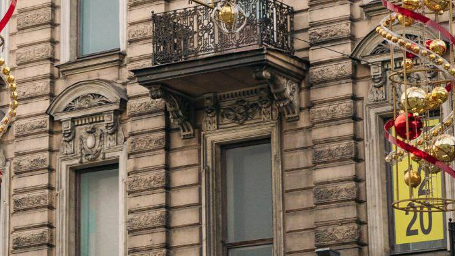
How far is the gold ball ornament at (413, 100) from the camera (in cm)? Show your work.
Opposite edges: (400, 100), (429, 100)
Real size ~ 29.0 cm
Size in pixels = 429 - 400 = 29 px
Focal length ~ 1870 px
Depth = focal length * real size / size in pixels = 1870 * 29.0 / 29 = 1870.0 cm
